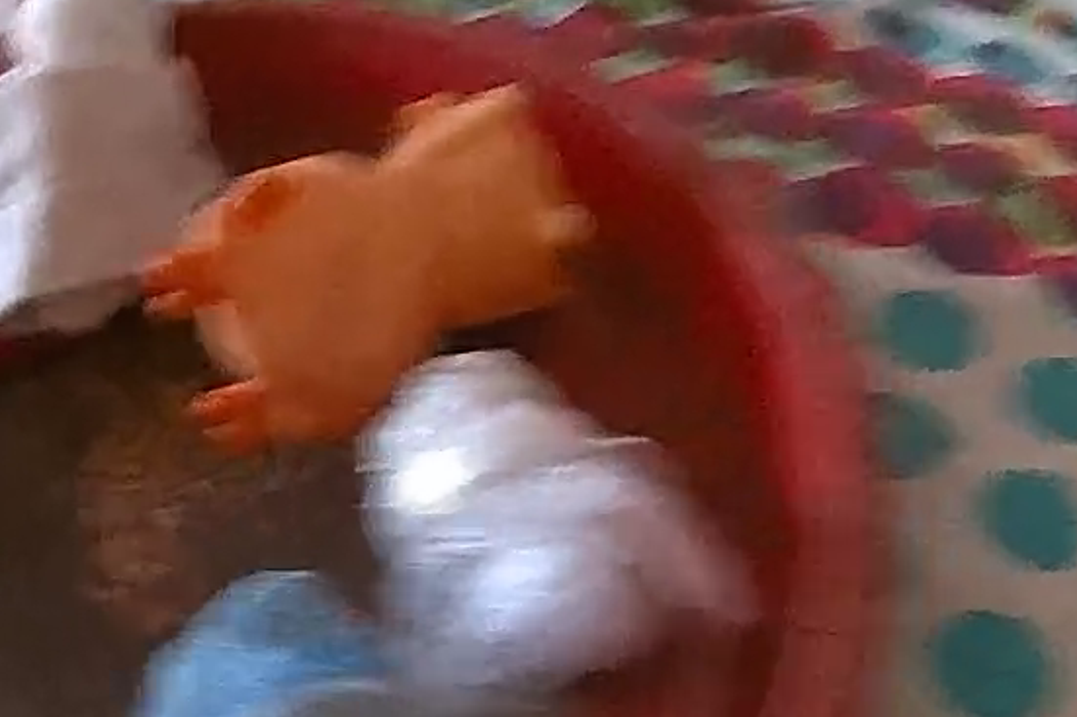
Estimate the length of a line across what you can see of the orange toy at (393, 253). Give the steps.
Physical size: about 7.6 cm
Opposite edges: (210, 352), (556, 166)
Size in pixels = sqrt((556 - 210)^2 + (352 - 166)^2) = 393 px
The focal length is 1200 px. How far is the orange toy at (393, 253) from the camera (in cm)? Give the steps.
Depth = focal length * physical size / size in pixels = 1200 * 7.6 / 393 = 23.2 cm
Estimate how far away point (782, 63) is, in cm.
33.1
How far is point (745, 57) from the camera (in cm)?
33.1
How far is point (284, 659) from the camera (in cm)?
15.7
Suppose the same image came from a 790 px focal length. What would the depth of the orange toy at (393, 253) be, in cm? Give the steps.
Depth = focal length * physical size / size in pixels = 790 * 7.6 / 393 = 15.3 cm
